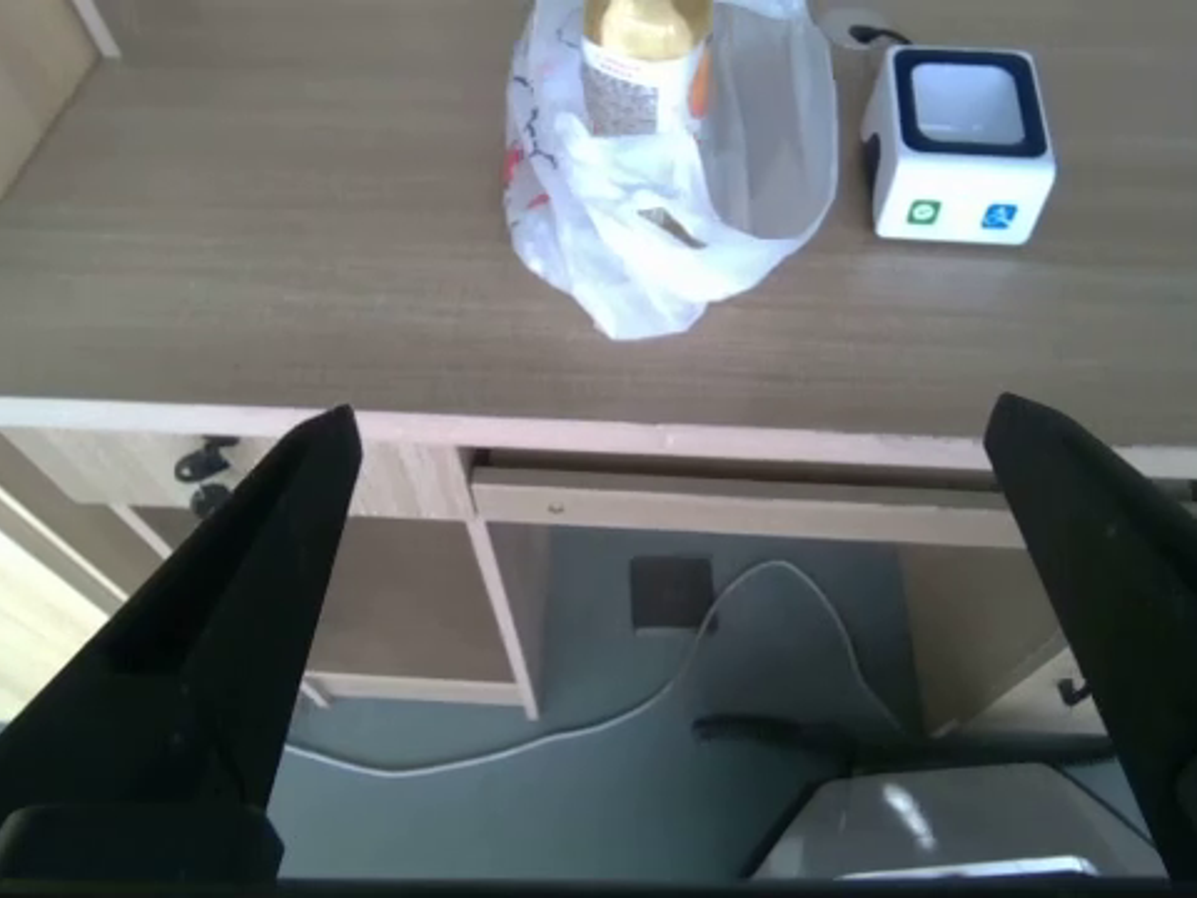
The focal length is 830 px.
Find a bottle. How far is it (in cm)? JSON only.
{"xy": [629, 111], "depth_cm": 42.6}
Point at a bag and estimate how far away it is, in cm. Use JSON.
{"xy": [739, 183], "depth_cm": 51.2}
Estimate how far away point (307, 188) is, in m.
0.53
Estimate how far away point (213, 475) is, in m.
0.49
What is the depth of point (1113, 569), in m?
0.10
